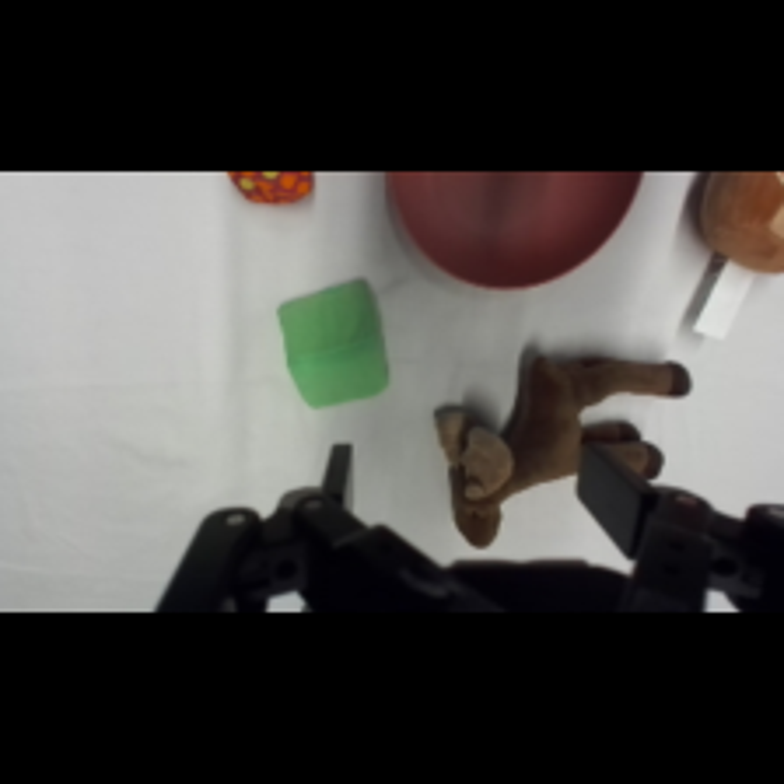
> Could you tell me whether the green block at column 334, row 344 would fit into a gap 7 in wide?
yes
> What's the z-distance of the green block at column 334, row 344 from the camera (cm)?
around 34.2 cm
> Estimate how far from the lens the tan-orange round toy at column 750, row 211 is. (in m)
around 0.291 m
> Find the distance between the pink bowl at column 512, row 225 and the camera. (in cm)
around 35.1 cm
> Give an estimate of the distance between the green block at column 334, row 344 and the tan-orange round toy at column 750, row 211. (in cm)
around 31.0 cm
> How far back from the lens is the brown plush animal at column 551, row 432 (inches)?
around 14.1 in
